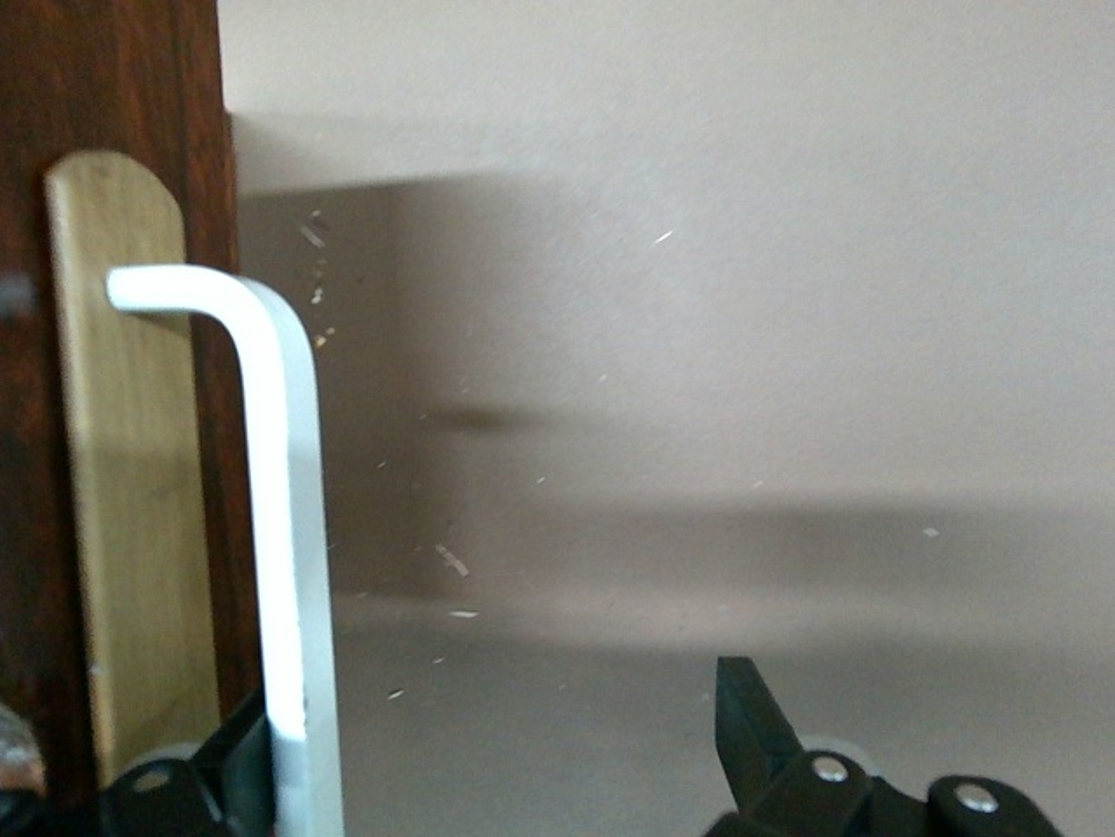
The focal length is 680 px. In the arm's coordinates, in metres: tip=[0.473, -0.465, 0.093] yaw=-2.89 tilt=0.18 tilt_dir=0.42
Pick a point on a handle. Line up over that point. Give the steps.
Handle: pixel (288, 522)
Where the gripper would land: (582, 556)
Gap right in the image ≈ -0.028 m
Gap up in the image ≈ 0.052 m
Image right, in the arm's axes = (cos(yaw), sin(yaw)) = (cos(-2.89), sin(-2.89)) = (-0.969, -0.249)
Image up, in the arm's axes = (-sin(yaw), cos(yaw)) = (0.249, -0.969)
Move = gap right · image right + gap up · image up = -0.028 · (-0.969, -0.249) + 0.052 · (0.249, -0.969) = (0.040, -0.043) m
Target = tip + move = (0.473, -0.465) + (0.040, -0.043) = (0.513, -0.508) m
Distance to move = √(0.040² + (-0.043)²) = 0.059 m
Lined up before the move (within 0.02 m)? 0.059 ≥ 0.02, so no
